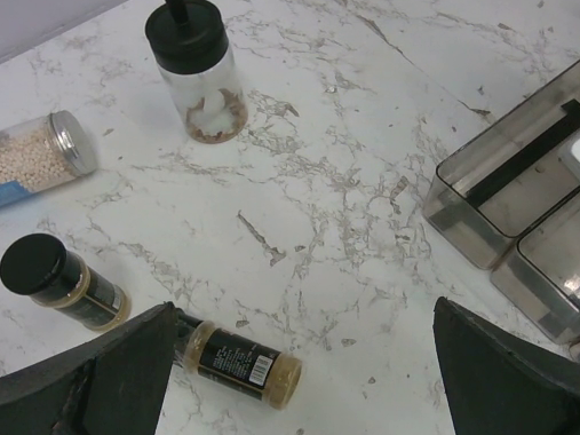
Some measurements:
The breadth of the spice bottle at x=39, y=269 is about 3.7 cm.
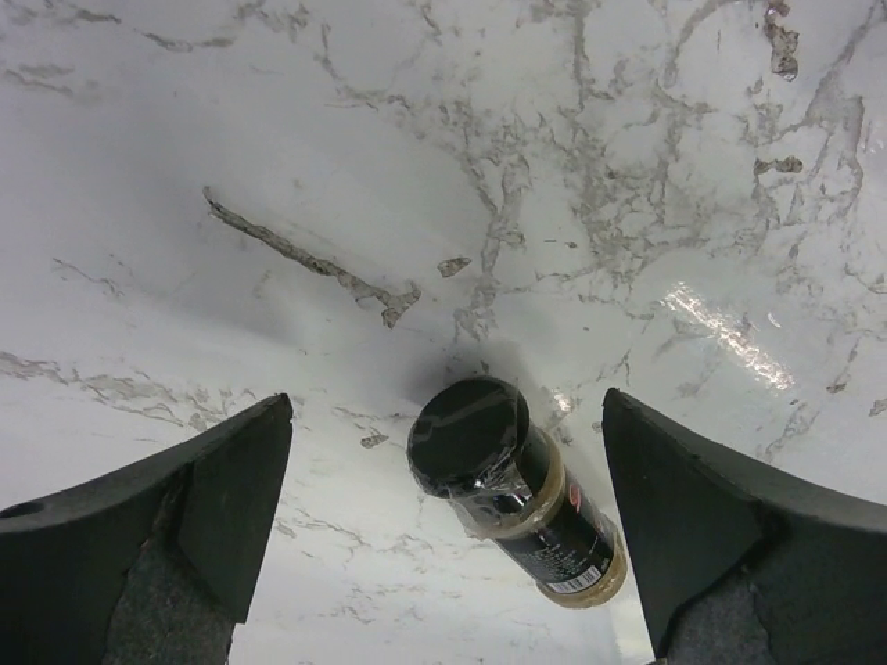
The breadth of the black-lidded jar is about 3.4 cm.
